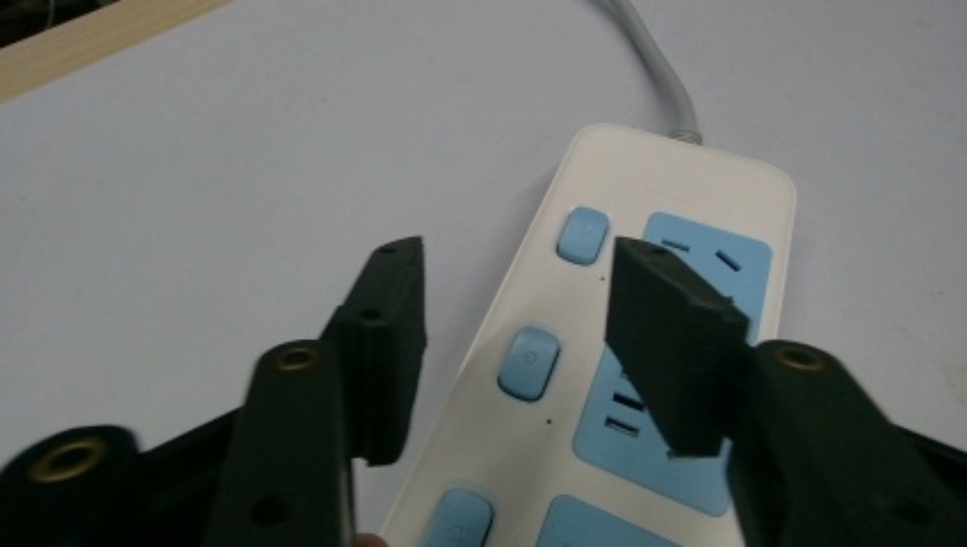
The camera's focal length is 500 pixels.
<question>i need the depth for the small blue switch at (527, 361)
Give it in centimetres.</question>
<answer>12cm.</answer>
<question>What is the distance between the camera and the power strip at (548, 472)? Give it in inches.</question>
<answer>4in.</answer>
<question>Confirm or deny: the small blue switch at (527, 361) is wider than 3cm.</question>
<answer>No.</answer>
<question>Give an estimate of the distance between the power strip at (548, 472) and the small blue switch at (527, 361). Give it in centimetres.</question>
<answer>3cm.</answer>
